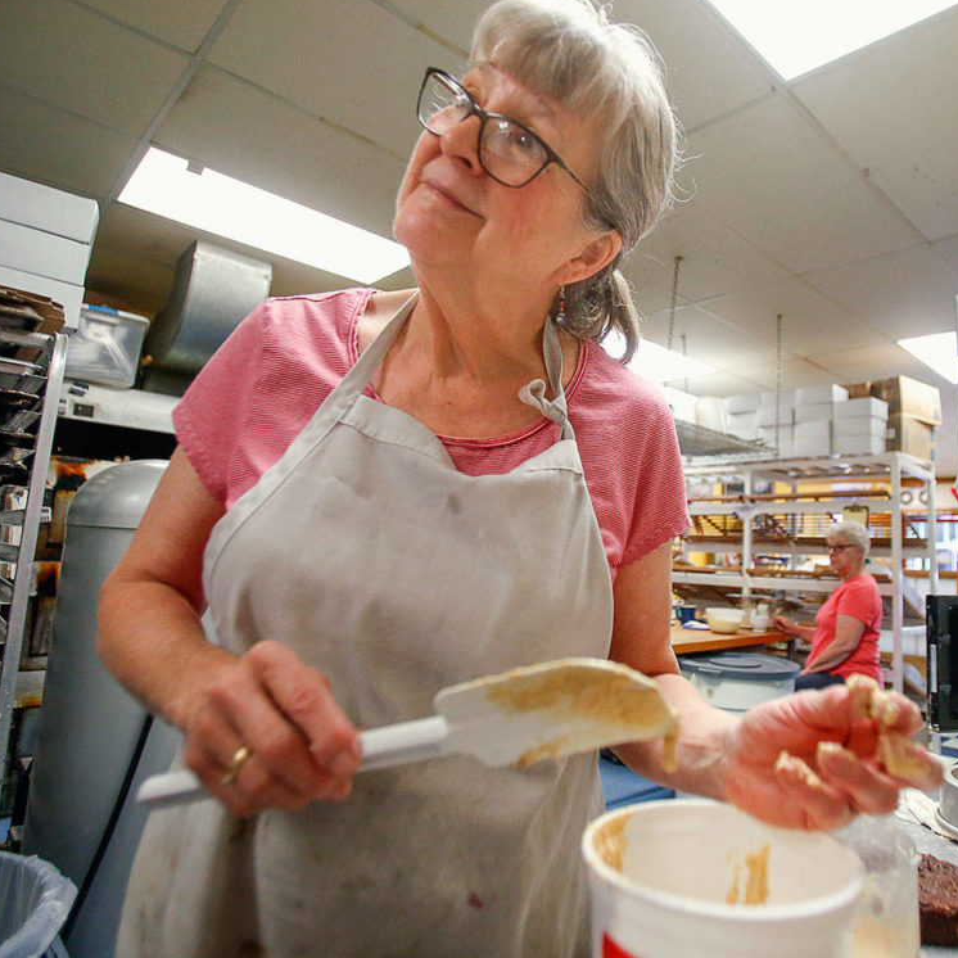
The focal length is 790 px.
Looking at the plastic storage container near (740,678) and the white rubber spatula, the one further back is the plastic storage container.
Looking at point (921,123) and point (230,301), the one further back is point (230,301).
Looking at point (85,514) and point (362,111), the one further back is point (362,111).
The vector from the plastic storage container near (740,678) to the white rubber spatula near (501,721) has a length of 2.11 meters.
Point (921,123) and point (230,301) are 2.20 meters apart.
